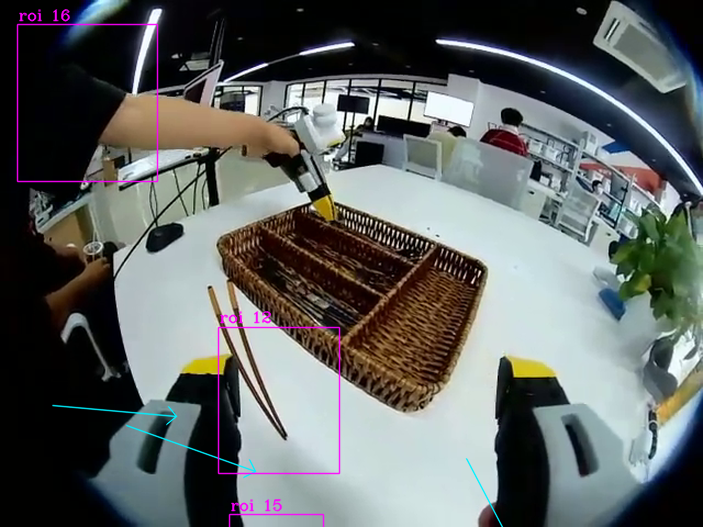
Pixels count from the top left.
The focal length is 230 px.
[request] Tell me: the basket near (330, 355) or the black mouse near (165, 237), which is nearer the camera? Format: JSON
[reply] {"estimate": "basket"}
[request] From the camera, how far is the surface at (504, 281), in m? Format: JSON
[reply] {"estimate_m": 0.389}
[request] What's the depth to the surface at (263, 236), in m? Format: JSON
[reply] {"estimate_m": 0.358}
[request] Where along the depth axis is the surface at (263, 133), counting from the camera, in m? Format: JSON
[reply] {"estimate_m": 0.317}
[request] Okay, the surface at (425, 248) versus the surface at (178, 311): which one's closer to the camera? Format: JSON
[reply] {"estimate": "surface at (178, 311)"}
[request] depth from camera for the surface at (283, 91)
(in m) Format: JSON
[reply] {"estimate_m": 4.567}
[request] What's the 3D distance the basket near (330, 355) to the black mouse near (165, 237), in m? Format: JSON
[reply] {"estimate_m": 0.414}
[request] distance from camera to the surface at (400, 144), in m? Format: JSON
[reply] {"estimate_m": 3.480}
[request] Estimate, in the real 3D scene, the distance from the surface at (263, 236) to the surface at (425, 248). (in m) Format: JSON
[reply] {"estimate_m": 0.272}
